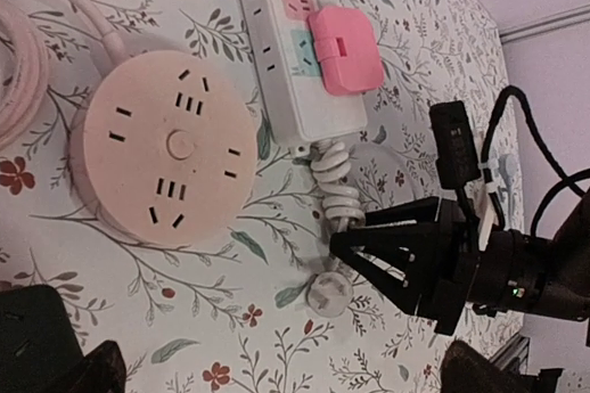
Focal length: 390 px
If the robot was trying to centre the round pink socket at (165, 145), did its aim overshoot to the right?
yes

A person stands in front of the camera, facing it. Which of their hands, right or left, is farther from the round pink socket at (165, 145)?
left

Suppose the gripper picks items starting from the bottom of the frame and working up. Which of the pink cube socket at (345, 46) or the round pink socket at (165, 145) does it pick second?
the pink cube socket

